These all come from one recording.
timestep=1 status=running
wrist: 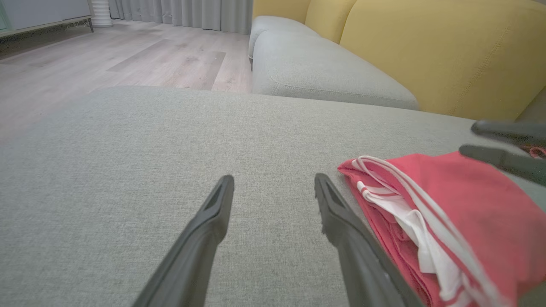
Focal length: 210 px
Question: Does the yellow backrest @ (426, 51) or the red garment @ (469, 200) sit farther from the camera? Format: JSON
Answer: {"answer": "yellow backrest"}

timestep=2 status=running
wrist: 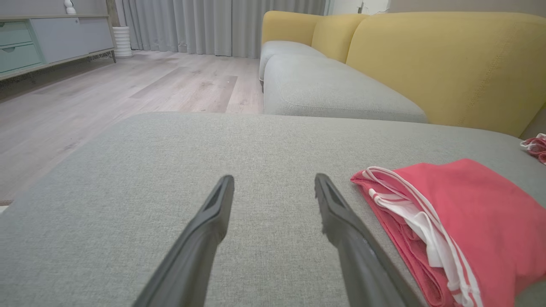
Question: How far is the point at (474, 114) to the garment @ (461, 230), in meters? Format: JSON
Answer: {"answer_m": 0.720}

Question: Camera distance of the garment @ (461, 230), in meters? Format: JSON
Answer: {"answer_m": 0.189}

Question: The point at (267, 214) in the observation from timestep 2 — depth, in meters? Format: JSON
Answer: {"answer_m": 0.229}

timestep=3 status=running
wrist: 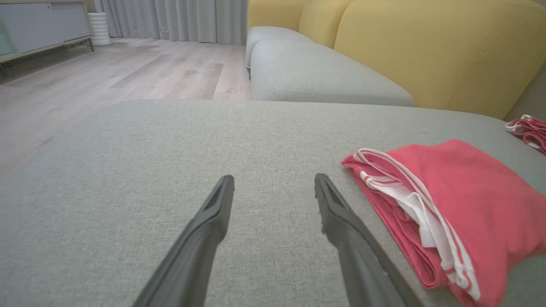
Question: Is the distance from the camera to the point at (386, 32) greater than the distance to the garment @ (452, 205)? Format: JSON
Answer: {"answer": true}

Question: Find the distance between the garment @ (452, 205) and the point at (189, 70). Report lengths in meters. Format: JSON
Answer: {"answer_m": 2.209}

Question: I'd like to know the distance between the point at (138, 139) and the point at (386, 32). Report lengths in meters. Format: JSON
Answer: {"answer_m": 1.173}

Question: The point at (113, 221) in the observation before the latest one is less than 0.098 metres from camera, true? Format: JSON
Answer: {"answer": false}

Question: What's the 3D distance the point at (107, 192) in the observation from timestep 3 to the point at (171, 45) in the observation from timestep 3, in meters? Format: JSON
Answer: {"answer_m": 3.480}

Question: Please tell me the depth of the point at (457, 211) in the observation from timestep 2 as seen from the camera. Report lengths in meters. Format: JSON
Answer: {"answer_m": 0.207}

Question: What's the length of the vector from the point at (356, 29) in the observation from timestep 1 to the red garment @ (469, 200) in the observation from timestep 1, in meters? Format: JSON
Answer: {"answer_m": 1.448}

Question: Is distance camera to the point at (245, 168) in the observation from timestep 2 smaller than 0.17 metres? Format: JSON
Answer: {"answer": false}

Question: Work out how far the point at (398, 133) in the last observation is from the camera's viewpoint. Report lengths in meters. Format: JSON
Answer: {"answer_m": 0.361}

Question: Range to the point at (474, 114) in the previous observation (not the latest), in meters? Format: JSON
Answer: {"answer_m": 0.663}

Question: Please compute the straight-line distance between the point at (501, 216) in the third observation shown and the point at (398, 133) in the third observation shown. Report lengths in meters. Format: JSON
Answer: {"answer_m": 0.203}

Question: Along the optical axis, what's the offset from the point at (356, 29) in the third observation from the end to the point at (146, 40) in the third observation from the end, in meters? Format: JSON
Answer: {"answer_m": 0.890}

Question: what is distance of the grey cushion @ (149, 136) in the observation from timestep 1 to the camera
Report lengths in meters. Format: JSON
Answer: {"answer_m": 0.266}

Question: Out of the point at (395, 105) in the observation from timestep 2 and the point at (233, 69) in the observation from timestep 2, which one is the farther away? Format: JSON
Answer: {"answer": "point at (233, 69) in the observation from timestep 2"}

